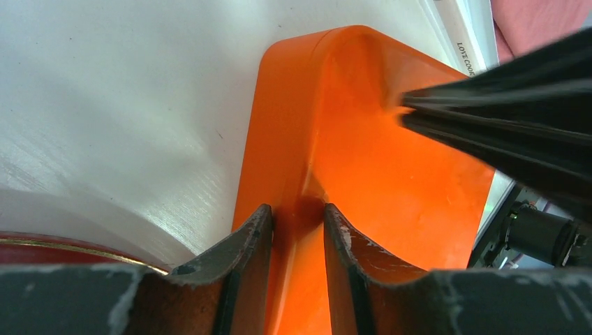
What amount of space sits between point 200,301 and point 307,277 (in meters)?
0.105

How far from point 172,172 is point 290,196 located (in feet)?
0.230

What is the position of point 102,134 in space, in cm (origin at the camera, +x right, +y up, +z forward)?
(-9.2, 1.6, 13.9)

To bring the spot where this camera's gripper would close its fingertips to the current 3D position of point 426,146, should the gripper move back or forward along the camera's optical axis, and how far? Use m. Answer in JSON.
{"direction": "forward", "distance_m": 0.026}

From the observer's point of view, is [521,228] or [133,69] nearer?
[133,69]

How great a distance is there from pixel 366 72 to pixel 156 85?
101mm

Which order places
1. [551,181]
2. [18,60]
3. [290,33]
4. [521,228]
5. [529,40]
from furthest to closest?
[521,228] → [529,40] → [290,33] → [18,60] → [551,181]

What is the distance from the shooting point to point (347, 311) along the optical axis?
6.8 centimetres

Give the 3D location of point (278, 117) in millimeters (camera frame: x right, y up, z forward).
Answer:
(-11, 25, 147)

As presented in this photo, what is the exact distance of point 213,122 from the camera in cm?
16.7

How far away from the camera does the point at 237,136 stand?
17.6 cm

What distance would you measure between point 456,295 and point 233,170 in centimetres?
15.9

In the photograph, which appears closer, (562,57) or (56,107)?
(562,57)

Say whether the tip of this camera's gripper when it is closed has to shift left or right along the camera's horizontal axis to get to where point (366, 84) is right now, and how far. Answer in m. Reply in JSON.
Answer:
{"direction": "right", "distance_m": 0.032}

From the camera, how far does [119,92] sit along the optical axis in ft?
0.456

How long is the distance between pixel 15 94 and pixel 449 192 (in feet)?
0.760

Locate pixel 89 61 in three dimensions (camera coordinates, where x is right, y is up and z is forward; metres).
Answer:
(-0.092, 0.047, 0.130)

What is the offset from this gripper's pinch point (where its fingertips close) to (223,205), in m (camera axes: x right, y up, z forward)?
(-0.044, -0.004, 0.032)

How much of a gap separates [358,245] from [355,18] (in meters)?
0.169

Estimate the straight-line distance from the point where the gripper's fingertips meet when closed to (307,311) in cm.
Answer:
5.4

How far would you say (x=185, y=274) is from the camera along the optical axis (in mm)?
66

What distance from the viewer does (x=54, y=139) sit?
13.0cm

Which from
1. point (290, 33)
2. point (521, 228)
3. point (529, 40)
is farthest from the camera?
point (521, 228)

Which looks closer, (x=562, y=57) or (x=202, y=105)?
(x=562, y=57)

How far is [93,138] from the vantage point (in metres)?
0.138

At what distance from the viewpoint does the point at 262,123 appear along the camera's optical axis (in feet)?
0.528

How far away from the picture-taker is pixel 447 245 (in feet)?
0.699
